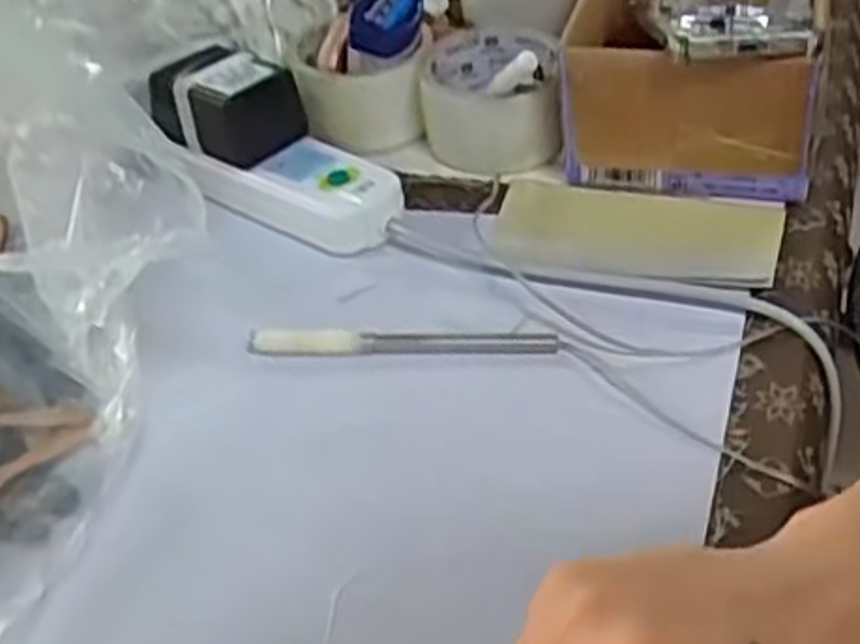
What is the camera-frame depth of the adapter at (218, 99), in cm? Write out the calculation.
Edges: (151, 72), (305, 136)
Actual size parallel to the image plane ≈ 9.5 cm
Size in pixels = √((305 − 151)² + (136 − 72)²) = 167 px
Focal length ≈ 1080 px
Distance from the camera = focal length × actual size / size in pixels = 1080 × 9.5 / 167 = 61.4 cm
